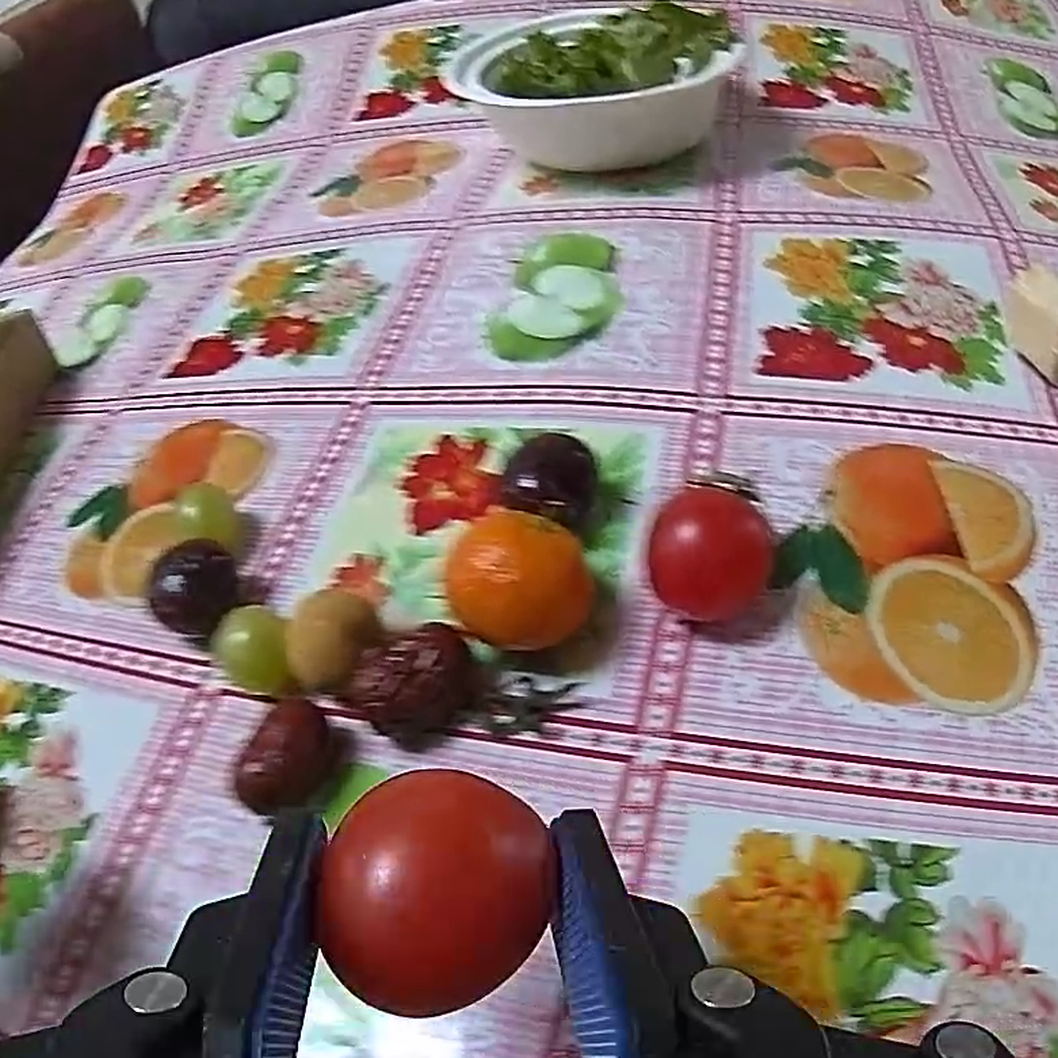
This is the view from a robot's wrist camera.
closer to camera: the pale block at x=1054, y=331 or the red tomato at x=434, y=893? Comparing the pale block at x=1054, y=331 and the red tomato at x=434, y=893, the smaller distance from the camera belongs to the red tomato.
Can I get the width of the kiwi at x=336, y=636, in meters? The real width of the kiwi at x=336, y=636 is roughly 0.022 meters.
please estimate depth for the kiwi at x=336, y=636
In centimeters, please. Along the camera's viewing axis, the kiwi at x=336, y=636 is 20.5 centimeters out.
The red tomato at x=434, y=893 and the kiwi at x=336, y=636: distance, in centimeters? The kiwi at x=336, y=636 lies at a distance from the red tomato at x=434, y=893 of about 11.3 centimeters.
